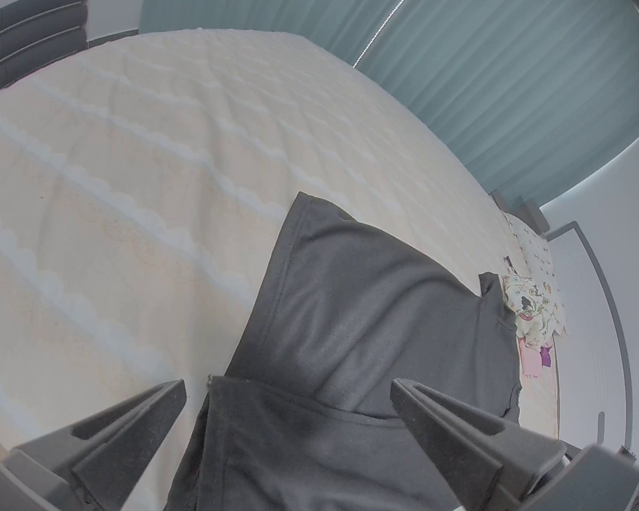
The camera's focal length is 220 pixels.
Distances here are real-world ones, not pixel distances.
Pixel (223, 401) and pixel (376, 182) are 328 mm apart.
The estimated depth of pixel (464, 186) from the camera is 773 mm.
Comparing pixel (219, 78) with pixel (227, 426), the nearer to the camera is pixel (227, 426).
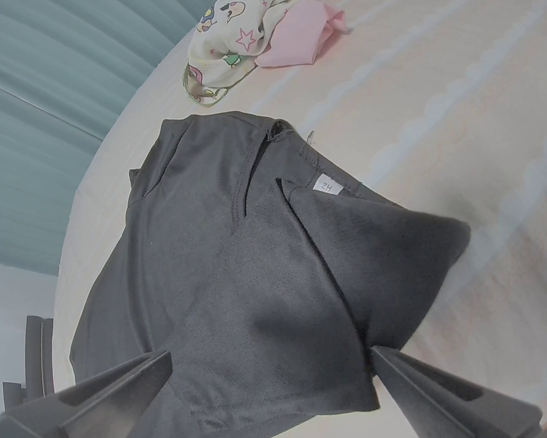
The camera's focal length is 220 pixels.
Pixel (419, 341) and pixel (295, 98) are 213 mm apart.
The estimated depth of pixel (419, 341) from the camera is 84 mm.
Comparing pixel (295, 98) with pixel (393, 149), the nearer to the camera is pixel (393, 149).
